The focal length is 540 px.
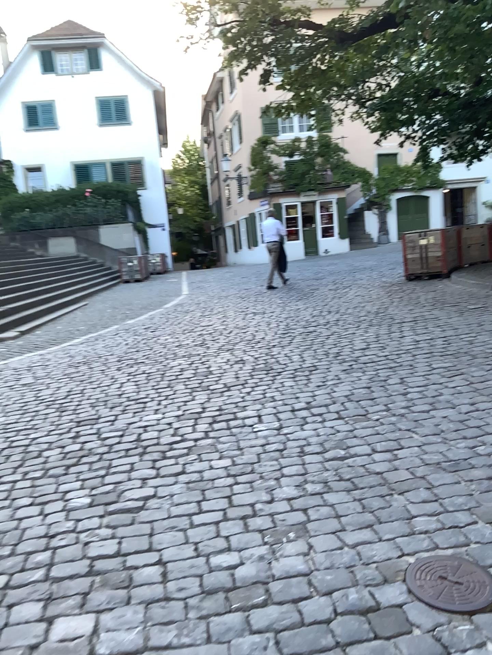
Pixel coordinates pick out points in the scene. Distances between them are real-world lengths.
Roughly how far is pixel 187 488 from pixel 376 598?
1240mm

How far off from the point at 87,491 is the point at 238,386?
1969mm

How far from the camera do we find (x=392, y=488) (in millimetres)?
2658

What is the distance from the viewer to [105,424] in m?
4.00

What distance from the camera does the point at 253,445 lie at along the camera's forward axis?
3.39 metres

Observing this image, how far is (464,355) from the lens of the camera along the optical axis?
484cm

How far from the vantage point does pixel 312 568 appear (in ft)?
6.85

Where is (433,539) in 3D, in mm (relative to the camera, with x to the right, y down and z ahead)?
(759, 887, 2197)

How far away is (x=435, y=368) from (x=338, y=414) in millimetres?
1263

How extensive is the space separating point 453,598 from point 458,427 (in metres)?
1.63

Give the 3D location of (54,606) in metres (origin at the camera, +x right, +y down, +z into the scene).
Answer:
(-0.70, 1.05, 2.00)

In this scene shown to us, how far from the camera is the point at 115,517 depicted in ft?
8.60

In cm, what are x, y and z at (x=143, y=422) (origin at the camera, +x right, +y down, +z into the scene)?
(-74, 75, 399)

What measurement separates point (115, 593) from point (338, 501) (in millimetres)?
1087

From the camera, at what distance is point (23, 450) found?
3.62m

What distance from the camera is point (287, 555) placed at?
2188mm

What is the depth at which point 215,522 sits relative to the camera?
2.50 metres
